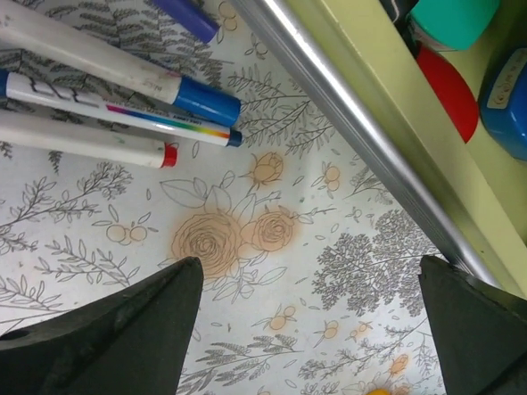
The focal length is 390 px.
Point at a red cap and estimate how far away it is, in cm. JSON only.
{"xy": [170, 151], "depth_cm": 19.0}
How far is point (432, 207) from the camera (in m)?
0.115
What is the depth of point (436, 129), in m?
0.102
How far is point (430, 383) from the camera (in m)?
0.373
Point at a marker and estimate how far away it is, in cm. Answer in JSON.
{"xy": [4, 20], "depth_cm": 14.3}
